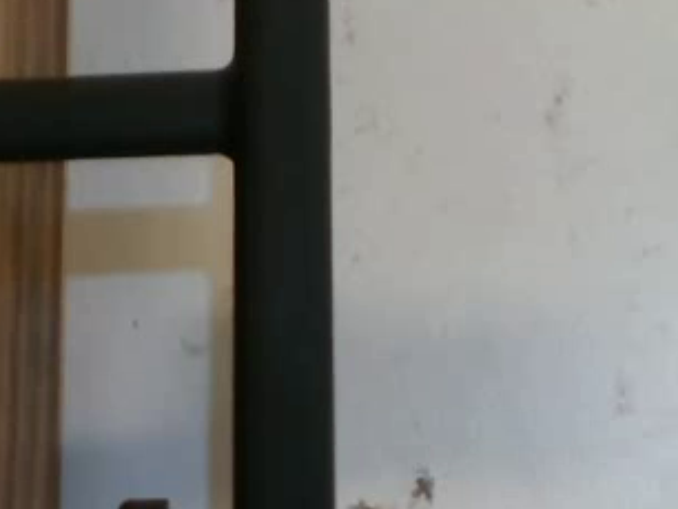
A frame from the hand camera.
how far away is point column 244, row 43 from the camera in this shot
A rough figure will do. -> 8 inches.
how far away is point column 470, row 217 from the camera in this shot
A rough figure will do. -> 11 inches.
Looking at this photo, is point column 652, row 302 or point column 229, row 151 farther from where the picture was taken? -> Point column 652, row 302.
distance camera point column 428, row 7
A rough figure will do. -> 11 inches.
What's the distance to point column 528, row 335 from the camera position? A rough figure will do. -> 10 inches.
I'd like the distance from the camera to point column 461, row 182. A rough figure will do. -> 11 inches.
